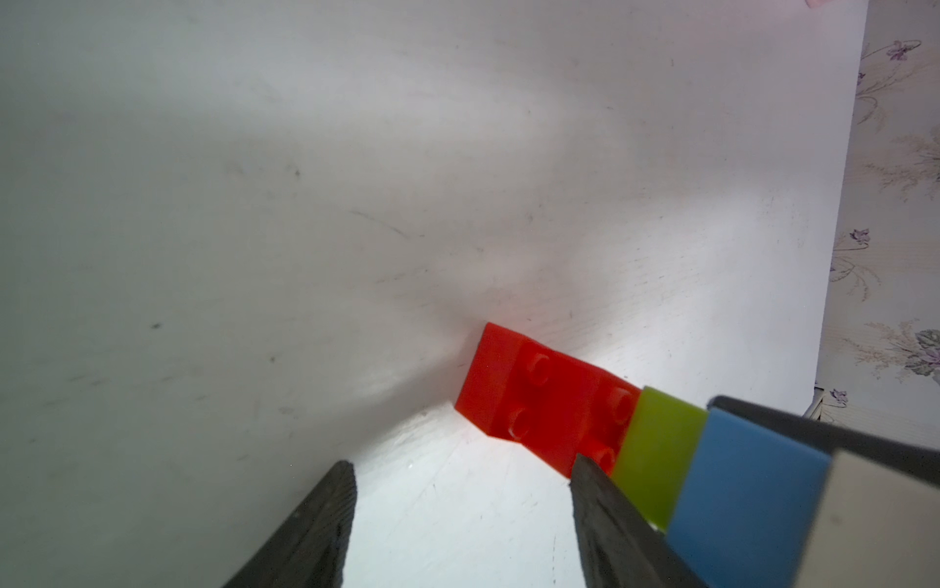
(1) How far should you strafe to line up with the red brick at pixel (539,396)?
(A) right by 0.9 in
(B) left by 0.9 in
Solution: (A)
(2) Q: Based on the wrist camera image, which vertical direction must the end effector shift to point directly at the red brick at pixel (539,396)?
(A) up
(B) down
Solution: (A)
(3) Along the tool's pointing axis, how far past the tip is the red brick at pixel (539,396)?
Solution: 0.6 in.
